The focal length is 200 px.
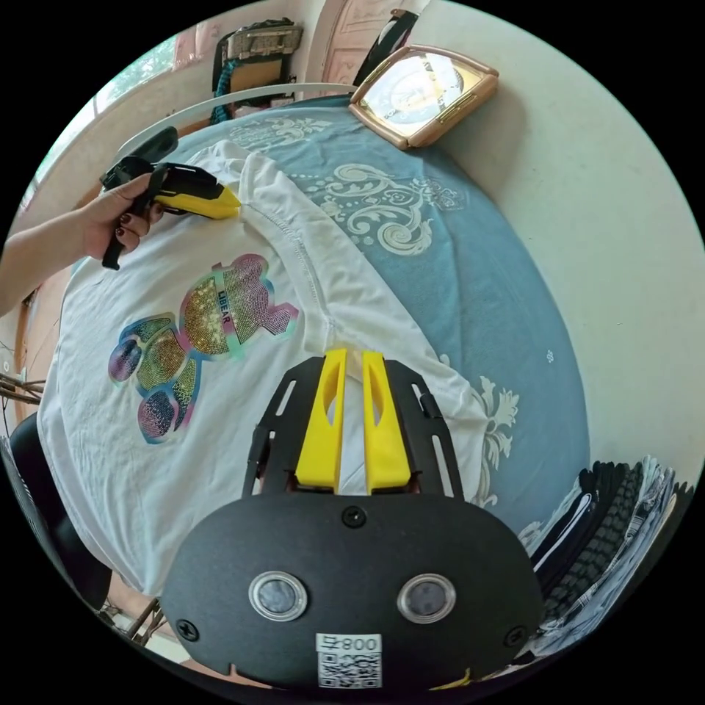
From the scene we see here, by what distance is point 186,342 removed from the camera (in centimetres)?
20.6

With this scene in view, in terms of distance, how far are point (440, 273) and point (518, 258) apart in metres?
0.277

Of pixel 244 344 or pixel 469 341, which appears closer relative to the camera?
pixel 244 344

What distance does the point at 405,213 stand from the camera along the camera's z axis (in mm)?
315

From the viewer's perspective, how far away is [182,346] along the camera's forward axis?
0.669 feet

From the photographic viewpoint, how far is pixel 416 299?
276 mm

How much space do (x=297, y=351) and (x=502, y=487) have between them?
38.8 cm

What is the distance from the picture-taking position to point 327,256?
26.4 centimetres

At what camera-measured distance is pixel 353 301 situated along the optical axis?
0.257 metres

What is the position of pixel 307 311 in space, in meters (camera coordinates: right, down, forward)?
(-0.060, -0.058, 0.244)

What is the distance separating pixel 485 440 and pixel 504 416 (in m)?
0.057

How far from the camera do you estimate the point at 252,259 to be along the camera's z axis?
243mm

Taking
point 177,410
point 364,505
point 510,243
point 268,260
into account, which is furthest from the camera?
point 510,243

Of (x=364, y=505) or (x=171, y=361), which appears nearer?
(x=364, y=505)

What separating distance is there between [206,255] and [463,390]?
1.352 ft

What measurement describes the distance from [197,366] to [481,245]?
0.526 metres

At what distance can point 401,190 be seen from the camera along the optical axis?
1.086 feet

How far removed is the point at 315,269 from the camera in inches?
10.11

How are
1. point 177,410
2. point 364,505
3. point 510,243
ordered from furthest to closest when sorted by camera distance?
1. point 510,243
2. point 177,410
3. point 364,505

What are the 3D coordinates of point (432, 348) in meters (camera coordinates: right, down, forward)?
(0.103, -0.013, 0.264)

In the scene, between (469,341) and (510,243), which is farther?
(510,243)

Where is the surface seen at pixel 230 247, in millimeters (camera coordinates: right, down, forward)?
(-181, -159, 239)

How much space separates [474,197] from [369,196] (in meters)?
0.321
